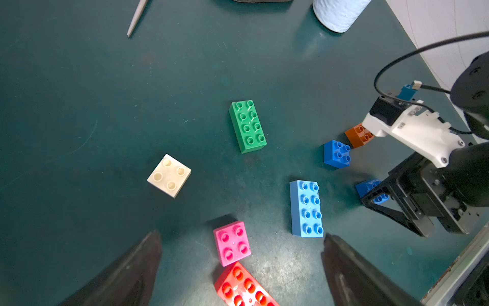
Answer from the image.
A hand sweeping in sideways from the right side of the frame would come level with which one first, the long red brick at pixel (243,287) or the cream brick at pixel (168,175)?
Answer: The long red brick.
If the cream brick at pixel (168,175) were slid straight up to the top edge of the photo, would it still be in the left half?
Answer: Yes.
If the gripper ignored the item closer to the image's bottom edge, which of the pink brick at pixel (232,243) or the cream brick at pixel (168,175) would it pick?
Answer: The cream brick.
